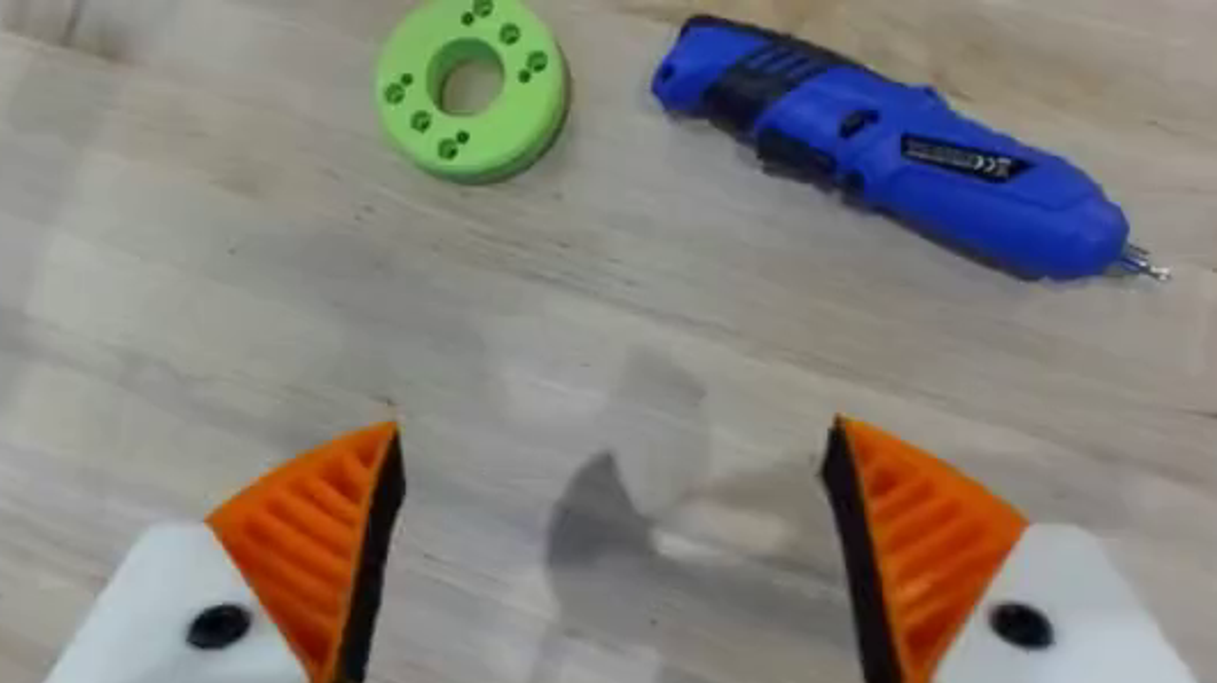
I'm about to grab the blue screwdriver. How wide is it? 50 mm
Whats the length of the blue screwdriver 226 mm
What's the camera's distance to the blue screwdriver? 346 mm
